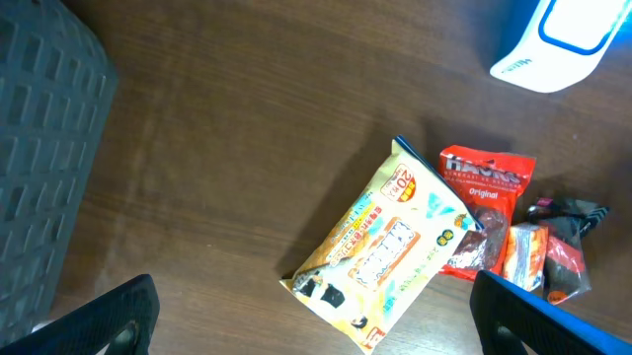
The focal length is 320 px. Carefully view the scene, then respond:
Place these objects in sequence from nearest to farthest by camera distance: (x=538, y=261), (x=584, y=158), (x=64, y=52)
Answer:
(x=64, y=52) < (x=538, y=261) < (x=584, y=158)

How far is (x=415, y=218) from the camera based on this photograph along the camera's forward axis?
0.343 meters

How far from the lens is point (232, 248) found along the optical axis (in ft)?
1.214

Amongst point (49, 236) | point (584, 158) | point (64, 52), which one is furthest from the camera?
point (584, 158)

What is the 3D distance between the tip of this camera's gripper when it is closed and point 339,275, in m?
0.260

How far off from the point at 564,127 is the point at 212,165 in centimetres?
43.6

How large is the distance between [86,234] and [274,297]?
0.222 metres

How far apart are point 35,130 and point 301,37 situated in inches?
10.49

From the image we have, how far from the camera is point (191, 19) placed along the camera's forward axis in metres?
0.359

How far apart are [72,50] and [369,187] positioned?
29.0cm

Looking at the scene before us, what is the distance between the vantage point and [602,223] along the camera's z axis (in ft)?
1.345

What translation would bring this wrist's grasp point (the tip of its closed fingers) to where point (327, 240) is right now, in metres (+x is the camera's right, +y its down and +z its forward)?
(0.013, 0.034, 0.258)

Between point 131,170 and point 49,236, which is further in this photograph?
point 131,170

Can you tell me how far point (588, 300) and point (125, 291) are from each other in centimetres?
53.6

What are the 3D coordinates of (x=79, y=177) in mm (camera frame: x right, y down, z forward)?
(-243, -1, 325)

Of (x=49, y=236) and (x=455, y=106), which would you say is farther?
(x=455, y=106)

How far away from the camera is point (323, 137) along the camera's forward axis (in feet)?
1.233

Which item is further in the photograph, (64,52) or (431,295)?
(431,295)

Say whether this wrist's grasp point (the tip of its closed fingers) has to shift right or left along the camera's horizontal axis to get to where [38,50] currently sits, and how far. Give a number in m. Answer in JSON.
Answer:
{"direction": "left", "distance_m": 0.185}

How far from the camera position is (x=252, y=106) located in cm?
36.8

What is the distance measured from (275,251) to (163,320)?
14.9 centimetres

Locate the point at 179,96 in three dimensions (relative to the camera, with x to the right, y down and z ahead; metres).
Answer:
(-0.155, -0.093, 0.360)

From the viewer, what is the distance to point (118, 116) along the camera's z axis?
354 millimetres

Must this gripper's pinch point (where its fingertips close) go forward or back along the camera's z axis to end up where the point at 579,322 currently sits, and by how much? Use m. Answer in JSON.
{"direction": "back", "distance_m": 0.028}

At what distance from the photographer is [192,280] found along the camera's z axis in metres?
0.367

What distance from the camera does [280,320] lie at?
37.8 centimetres

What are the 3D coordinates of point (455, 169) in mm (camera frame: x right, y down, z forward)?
(156, -10, 360)
